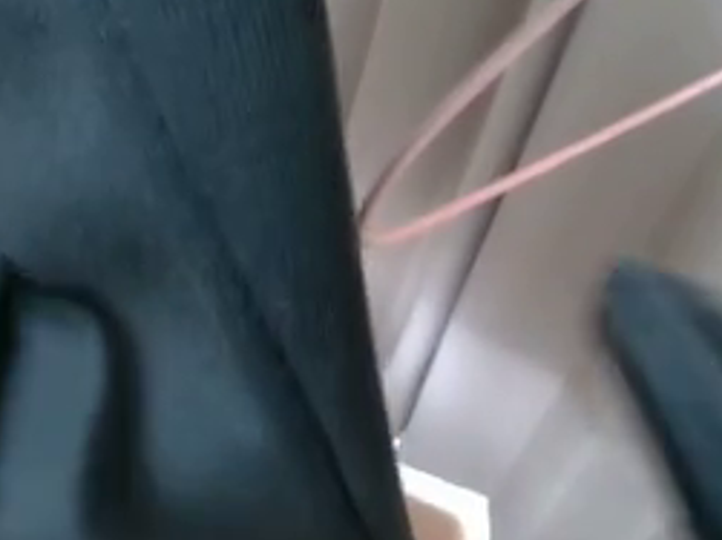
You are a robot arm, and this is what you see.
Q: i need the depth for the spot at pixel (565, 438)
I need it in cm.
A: 97.7 cm
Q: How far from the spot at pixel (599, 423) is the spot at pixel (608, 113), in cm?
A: 31.3 cm
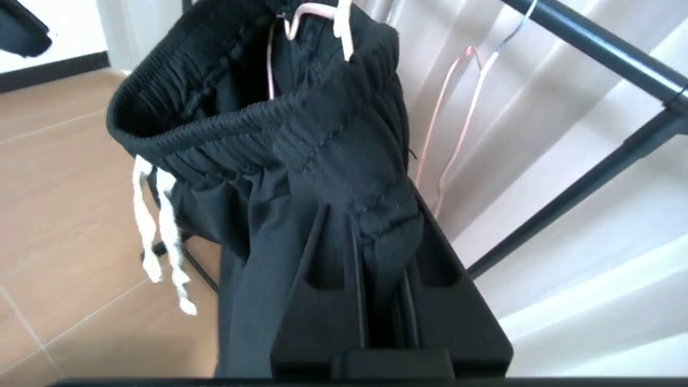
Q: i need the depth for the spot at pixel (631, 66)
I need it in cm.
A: 29.3 cm
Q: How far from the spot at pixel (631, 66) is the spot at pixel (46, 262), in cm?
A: 148.8 cm
